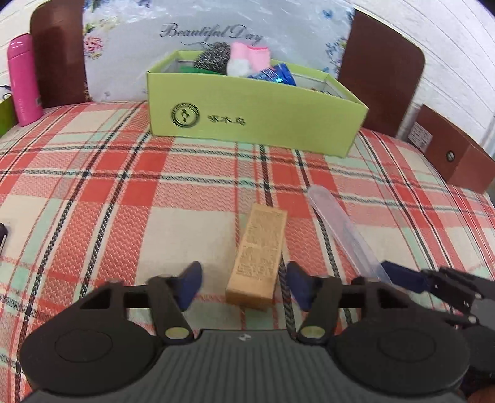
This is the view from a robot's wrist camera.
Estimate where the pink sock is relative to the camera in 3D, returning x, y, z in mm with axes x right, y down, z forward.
[11, -244, 317]

